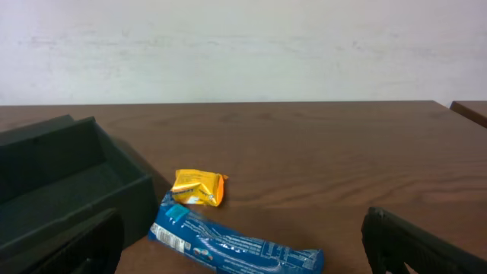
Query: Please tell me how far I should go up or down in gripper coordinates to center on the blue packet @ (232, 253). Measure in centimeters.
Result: down by 11.8cm
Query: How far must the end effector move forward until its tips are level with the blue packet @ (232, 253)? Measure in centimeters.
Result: around 8.6cm
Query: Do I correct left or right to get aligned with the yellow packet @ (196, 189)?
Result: left
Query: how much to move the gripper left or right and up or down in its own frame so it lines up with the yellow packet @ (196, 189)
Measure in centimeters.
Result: left by 5.7cm / down by 11.8cm
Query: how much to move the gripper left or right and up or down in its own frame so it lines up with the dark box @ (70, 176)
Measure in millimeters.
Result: left by 258mm / down by 136mm
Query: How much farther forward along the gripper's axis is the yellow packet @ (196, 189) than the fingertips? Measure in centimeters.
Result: around 18.0cm
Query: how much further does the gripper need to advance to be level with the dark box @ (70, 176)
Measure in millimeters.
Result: around 235mm
